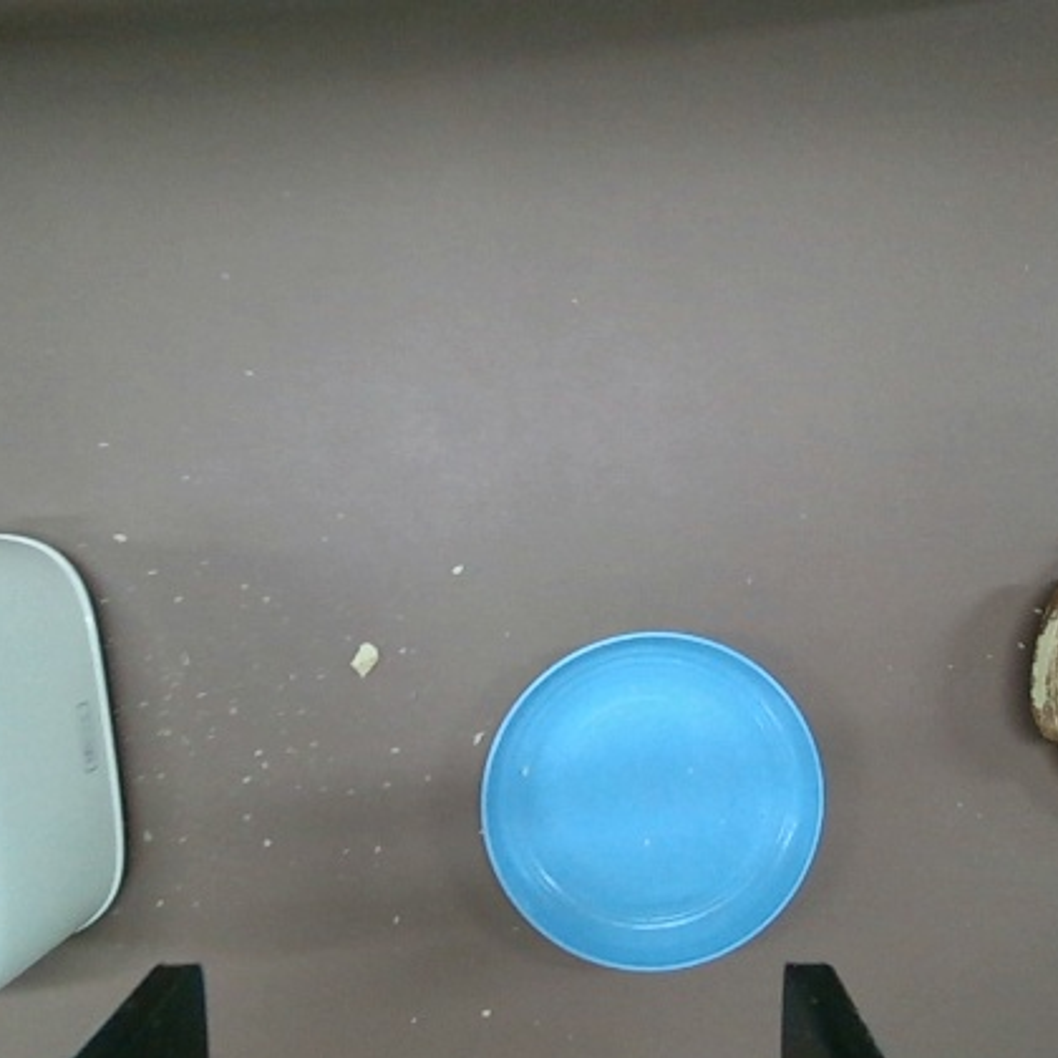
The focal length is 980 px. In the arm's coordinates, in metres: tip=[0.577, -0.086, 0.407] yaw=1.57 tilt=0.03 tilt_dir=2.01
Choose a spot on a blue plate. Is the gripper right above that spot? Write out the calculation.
Blue plate: at (656, 787)
Where the gripper would land: (523, 668)
Gap right in the image: about 0.078 m
Gap up in the image: about -0.072 m
Image right, in the arm's axes = (cos(yaw), sin(yaw)) = (cos(1.57), sin(1.57)) = (0.001, 1.000)
Image up, in the arm's axes = (-sin(yaw), cos(yaw)) = (-1.000, 0.001)
Move = gap right * image right + gap up * image up = 0.078 * (0.001, 1.000) + (-0.072) * (-1.000, 0.001) = (0.072, 0.078) m
Target = tip + move = (0.577, -0.086) + (0.072, 0.078) = (0.649, -0.008) m
Length of the move = sqrt(0.072^2 + 0.078^2) = 0.106 m
Lined up (within 0.02 m)? 0.106 >= 0.02, so no
